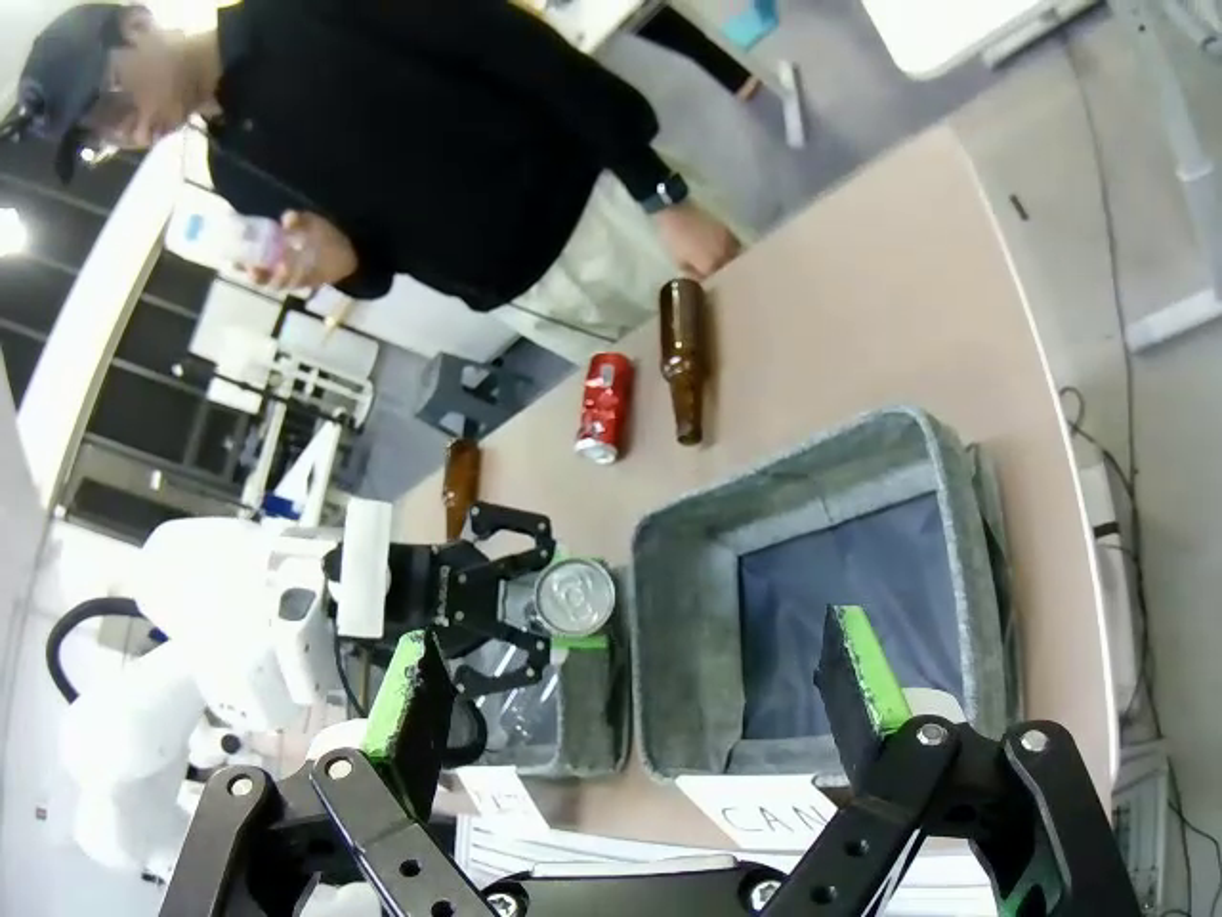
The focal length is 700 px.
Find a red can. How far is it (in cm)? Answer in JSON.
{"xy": [608, 377], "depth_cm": 81.4}
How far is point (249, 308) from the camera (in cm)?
512.1
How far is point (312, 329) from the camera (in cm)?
468.4
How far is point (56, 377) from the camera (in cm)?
407.5
